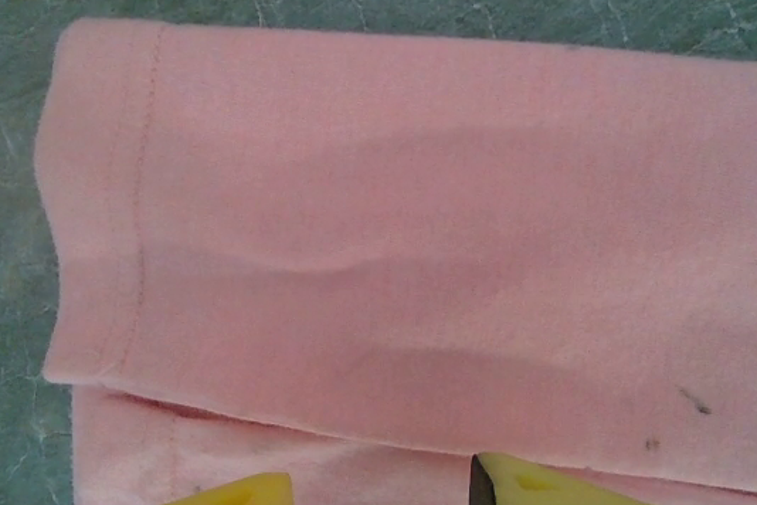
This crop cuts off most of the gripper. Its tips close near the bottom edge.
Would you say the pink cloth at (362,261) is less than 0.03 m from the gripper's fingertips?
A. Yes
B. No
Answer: B
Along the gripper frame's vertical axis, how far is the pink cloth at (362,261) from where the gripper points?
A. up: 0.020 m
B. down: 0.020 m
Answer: A
